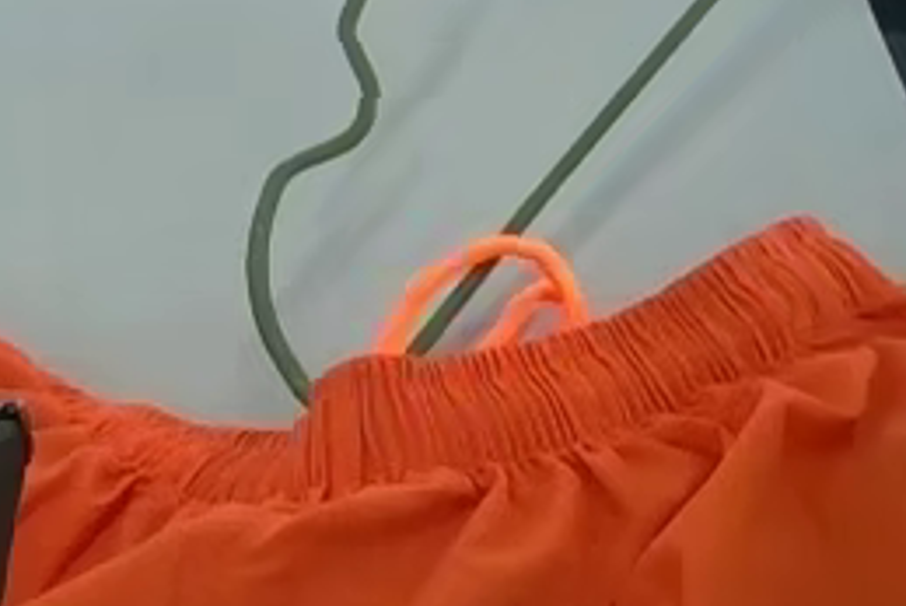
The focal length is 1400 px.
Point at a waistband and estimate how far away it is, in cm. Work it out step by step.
Location: (393, 415)
Edge pixels: (140, 462), (892, 283)
Span in the image = sqrt((892 - 140)^2 + (462 - 283)^2) = 773 px
Actual span: about 15.7 cm
Depth = focal length * actual span / span in the image = 1400 * 15.7 / 773 = 28.4 cm
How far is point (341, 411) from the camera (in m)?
0.29
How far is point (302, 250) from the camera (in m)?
0.36
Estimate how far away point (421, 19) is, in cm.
41.6
